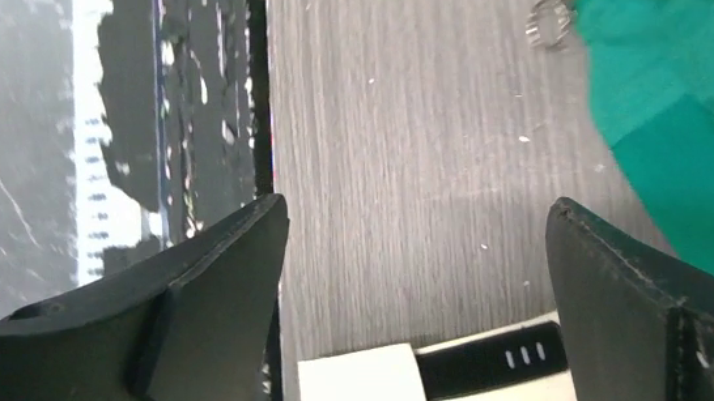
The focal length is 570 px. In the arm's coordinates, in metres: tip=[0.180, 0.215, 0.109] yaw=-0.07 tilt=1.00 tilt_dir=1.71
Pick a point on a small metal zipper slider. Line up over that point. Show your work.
Small metal zipper slider: at (555, 7)
Where the gripper would land: (487, 203)
Error right in the image ≈ 0.031 m
Error up in the image ≈ 0.083 m
Image right, in the arm's axes = (cos(yaw), sin(yaw)) = (cos(-0.07), sin(-0.07)) = (0.998, -0.070)
Image up, in the arm's axes = (-sin(yaw), cos(yaw)) = (0.070, 0.998)
Move = error right × image right + error up × image up = 0.031 × (0.998, -0.070) + 0.083 × (0.070, 0.998) = (0.037, 0.081) m
New position = tip + move = (0.180, 0.215) + (0.037, 0.081) = (0.217, 0.296) m
Distance to move = √(0.037² + 0.081²) = 0.089 m
Lined up to begin with (within 0.02 m)? 0.089 ≥ 0.02, so no
